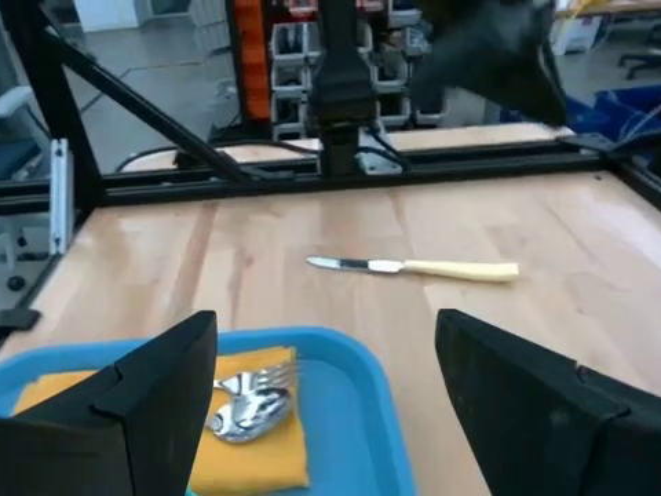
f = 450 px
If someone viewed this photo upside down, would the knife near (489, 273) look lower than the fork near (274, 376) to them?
yes

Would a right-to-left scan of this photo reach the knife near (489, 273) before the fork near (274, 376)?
yes

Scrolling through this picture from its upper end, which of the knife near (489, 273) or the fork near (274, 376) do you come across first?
the knife

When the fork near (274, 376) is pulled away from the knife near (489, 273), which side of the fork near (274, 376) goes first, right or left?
left

